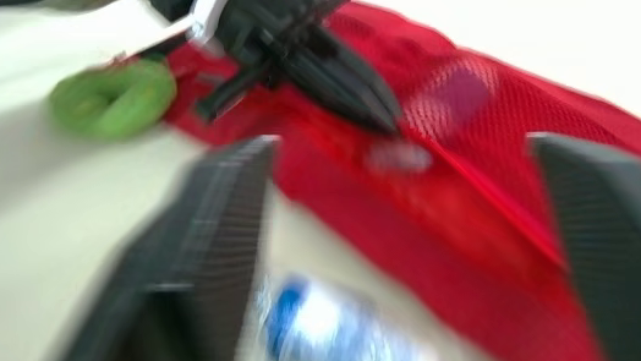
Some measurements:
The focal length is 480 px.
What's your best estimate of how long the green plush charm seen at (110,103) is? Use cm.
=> 7.4 cm
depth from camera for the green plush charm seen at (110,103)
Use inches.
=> 11.2 in
